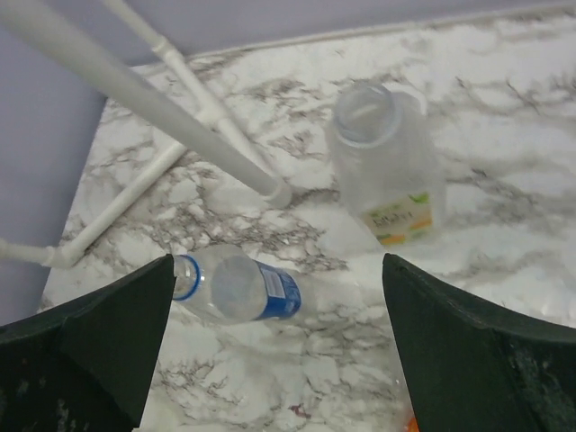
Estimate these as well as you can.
**Question:** Am I to the right of the yellow-green label, meaning I should slide left?
**Answer:** No

**Question:** Is the bottle at pixel (225, 287) less than 77mm away from the gripper tips or not?
**Answer:** No

**Question:** How far ahead of your fingertips is the yellow-green label, counting only the way the gripper faces?
**Answer:** 104mm

